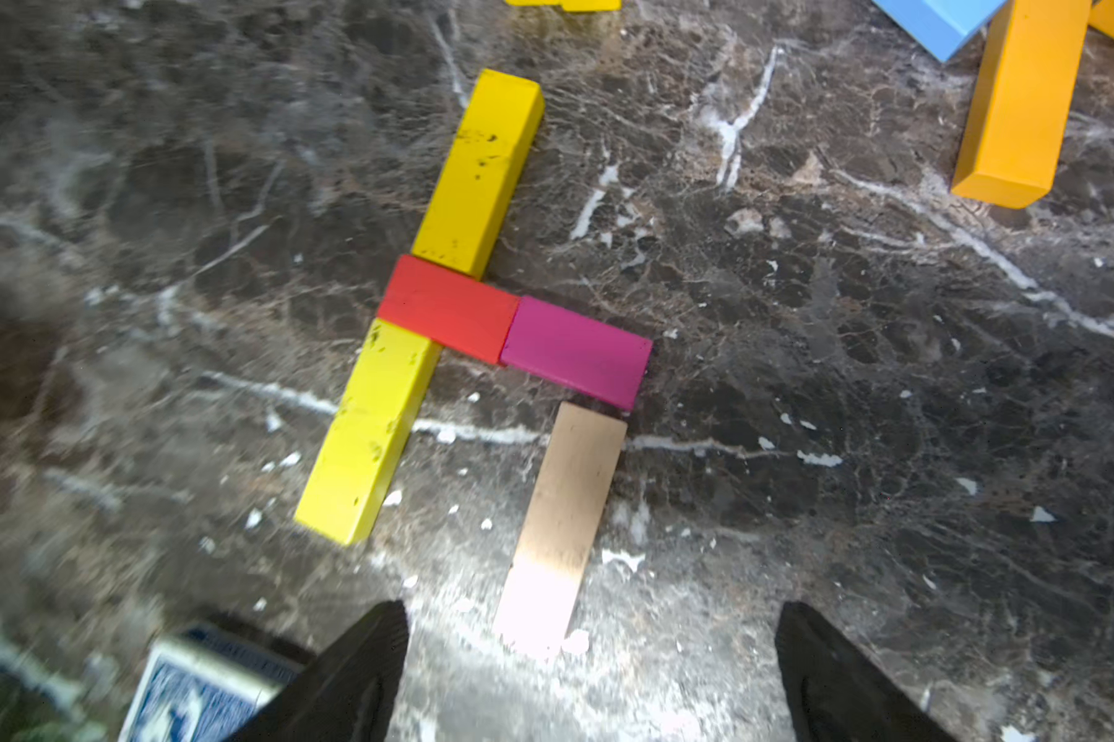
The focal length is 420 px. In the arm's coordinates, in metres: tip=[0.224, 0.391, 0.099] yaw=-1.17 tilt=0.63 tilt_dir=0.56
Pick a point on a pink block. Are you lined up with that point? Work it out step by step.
Pink block: at (574, 352)
Going straight down, the gripper lands at: (614, 540)
Gap right in the image ≈ -0.015 m
Gap up in the image ≈ 0.074 m
Image right, in the arm's axes = (cos(yaw), sin(yaw)) = (cos(-1.17), sin(-1.17)) = (0.390, -0.921)
Image up, in the arm's axes = (-sin(yaw), cos(yaw)) = (0.921, 0.390)
Move = gap right * image right + gap up * image up = -0.015 * (0.390, -0.921) + 0.074 * (0.921, 0.390) = (0.062, 0.043) m
Target = tip + move = (0.224, 0.391) + (0.062, 0.043) = (0.286, 0.434) m
Length of the move = sqrt(0.062^2 + 0.043^2) = 0.075 m
Lined up (within 0.02 m)? 0.075 >= 0.02, so no
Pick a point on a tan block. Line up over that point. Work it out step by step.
Tan block: at (569, 507)
Going straight down, the gripper lands at: (614, 540)
Gap right in the image ≈ -0.018 m
Gap up in the image ≈ 0.014 m
Image right, in the arm's axes = (cos(yaw), sin(yaw)) = (cos(-1.17), sin(-1.17)) = (0.390, -0.921)
Image up, in the arm's axes = (-sin(yaw), cos(yaw)) = (0.921, 0.390)
Move = gap right * image right + gap up * image up = -0.018 * (0.390, -0.921) + 0.014 * (0.921, 0.390) = (0.006, 0.022) m
Target = tip + move = (0.224, 0.391) + (0.006, 0.022) = (0.230, 0.413) m
Length of the move = sqrt(0.006^2 + 0.022^2) = 0.023 m
Lined up to begin with (within 0.02 m)? 0.023 >= 0.02, so no
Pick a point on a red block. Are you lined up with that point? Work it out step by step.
Red block: at (447, 308)
Going straight down, the gripper lands at: (614, 540)
Gap right in the image ≈ -0.073 m
Gap up in the image ≈ 0.093 m
Image right, in the arm's axes = (cos(yaw), sin(yaw)) = (cos(-1.17), sin(-1.17)) = (0.390, -0.921)
Image up, in the arm's axes = (-sin(yaw), cos(yaw)) = (0.921, 0.390)
Move = gap right * image right + gap up * image up = -0.073 * (0.390, -0.921) + 0.093 * (0.921, 0.390) = (0.057, 0.104) m
Target = tip + move = (0.224, 0.391) + (0.057, 0.104) = (0.281, 0.495) m
Length of the move = sqrt(0.057^2 + 0.104^2) = 0.119 m
Lined up (within 0.02 m)? 0.119 >= 0.02, so no
